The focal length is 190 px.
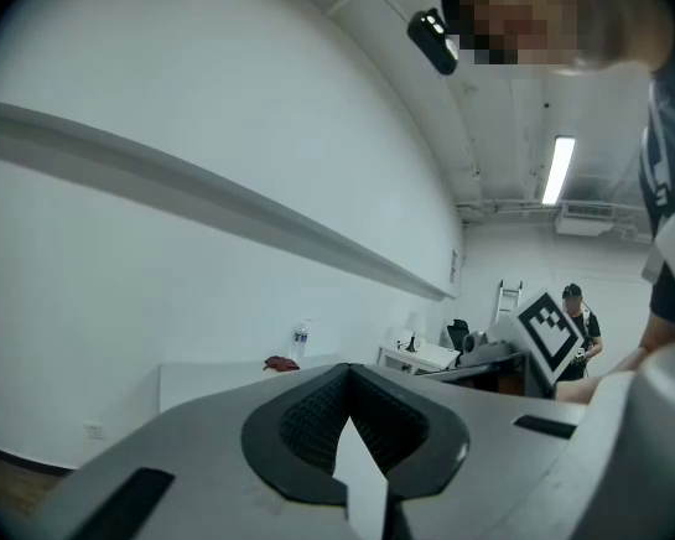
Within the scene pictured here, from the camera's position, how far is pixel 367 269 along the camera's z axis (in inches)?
49.61

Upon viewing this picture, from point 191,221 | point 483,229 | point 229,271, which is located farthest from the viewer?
point 483,229

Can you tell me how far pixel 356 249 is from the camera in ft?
3.68

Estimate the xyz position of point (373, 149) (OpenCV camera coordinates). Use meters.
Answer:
(0.222, -0.763, 1.052)

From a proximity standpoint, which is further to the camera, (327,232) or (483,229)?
(483,229)

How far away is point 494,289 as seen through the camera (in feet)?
8.84

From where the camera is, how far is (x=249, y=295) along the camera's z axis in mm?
718

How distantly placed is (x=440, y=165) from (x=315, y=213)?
7.368 feet

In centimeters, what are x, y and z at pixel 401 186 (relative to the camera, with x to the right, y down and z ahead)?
(49.0, -64.4, 132.3)

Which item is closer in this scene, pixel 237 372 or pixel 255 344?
pixel 237 372

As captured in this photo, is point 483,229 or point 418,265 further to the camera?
point 483,229

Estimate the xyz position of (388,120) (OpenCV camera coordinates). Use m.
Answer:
(0.379, -1.142, 1.182)

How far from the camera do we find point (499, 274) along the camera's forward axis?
8.859 feet

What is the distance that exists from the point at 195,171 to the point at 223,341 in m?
0.61

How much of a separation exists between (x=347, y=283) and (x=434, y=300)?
1.78 meters

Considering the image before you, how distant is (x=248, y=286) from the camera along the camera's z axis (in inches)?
28.16

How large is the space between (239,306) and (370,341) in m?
1.00

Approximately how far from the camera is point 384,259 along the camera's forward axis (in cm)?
121.3

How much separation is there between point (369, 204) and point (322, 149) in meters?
0.41

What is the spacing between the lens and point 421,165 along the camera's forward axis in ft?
5.38

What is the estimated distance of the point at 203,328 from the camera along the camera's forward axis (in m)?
0.59

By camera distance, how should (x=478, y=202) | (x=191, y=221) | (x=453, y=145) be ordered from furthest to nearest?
(x=478, y=202), (x=453, y=145), (x=191, y=221)

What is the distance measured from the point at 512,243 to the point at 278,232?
3949 millimetres
